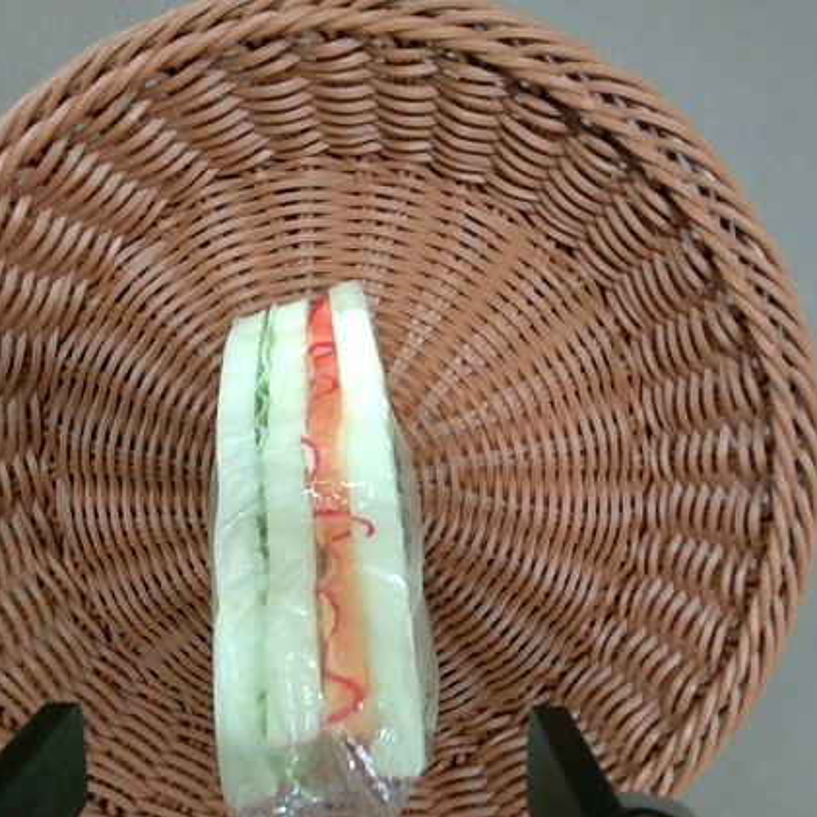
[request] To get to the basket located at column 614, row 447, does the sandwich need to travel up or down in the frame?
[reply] up
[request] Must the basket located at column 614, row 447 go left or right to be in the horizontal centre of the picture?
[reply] left
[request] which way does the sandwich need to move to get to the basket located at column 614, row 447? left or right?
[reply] right
